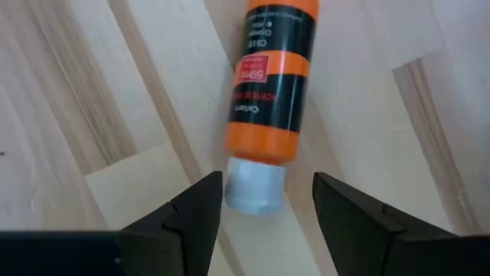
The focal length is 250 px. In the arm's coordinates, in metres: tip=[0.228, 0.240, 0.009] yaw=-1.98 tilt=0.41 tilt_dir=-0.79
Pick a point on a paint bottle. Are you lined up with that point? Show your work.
Paint bottle: pixel (272, 66)
Where the gripper would land: (269, 181)
Offset right in the image: about -0.001 m
Offset up in the image: about 0.048 m
Image right, in the arm's axes = (cos(yaw), sin(yaw)) = (cos(-1.98), sin(-1.98)) = (-0.398, -0.917)
Image up, in the arm's axes = (-sin(yaw), cos(yaw)) = (0.917, -0.398)
Move = offset right * image right + offset up * image up = -0.001 * (-0.398, -0.917) + 0.048 * (0.917, -0.398) = (0.044, -0.018) m
New position = tip + move = (0.228, 0.240) + (0.044, -0.018) = (0.272, 0.222) m
Length of the move = sqrt(0.044^2 + (-0.018)^2) = 0.048 m
Lined up (within 0.02 m)? 0.048 >= 0.02, so no
